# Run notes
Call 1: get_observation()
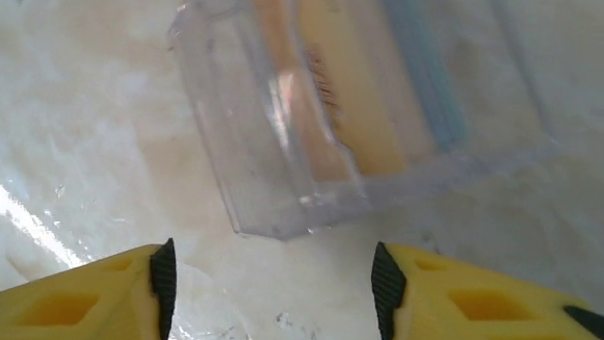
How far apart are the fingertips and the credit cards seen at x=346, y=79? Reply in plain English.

Close to 7.1 cm.

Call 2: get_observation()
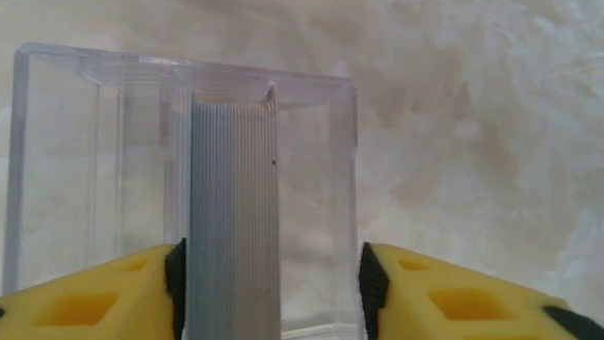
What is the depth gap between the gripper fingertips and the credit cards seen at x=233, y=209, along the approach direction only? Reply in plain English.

1.5 cm or so.

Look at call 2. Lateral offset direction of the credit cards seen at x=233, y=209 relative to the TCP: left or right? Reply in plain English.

Looks like left.

